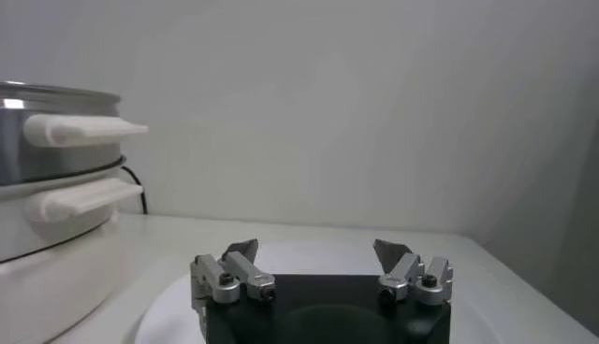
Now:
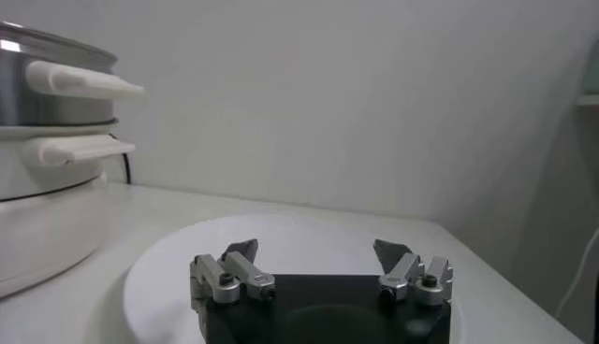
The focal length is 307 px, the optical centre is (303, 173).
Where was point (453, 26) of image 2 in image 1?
[468, 29]
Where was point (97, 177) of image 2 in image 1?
[108, 219]
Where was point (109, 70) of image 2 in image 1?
[114, 110]
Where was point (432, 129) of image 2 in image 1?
[454, 138]
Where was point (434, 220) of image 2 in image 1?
[463, 233]
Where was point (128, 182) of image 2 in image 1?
[145, 213]
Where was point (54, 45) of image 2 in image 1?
[53, 96]
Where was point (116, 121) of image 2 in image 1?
[124, 159]
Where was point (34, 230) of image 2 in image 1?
[41, 286]
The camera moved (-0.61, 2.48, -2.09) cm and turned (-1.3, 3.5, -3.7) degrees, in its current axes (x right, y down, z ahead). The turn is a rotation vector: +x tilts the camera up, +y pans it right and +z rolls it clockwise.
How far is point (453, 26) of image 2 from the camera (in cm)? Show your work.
Match in image 1: (468, 29)
Lens distortion: small
Without the rotation = (468, 29) rotated by (1.3, -3.5, 3.7) degrees = (455, 35)
Shift in y = 35 - 26 = 9 px, too small to triangulate
Depth by eye ~ 54.7 cm
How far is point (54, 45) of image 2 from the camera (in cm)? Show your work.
Match in image 1: (53, 96)
Lens distortion: small
Without the rotation = (53, 96) rotated by (1.3, -3.5, 3.7) degrees = (24, 67)
Shift in x = 24 - 54 = -30 px
Pixels from centre = 24 - 303 = -279 px
Depth = (focal length * move right - pixels from centre * move ahead) / shift = (307 * (-0.61) - (-279) * (-2.09)) / (-30) = (-187.27 - 583.11) / (-30) = -770.38 / (-30) = 25.7 cm
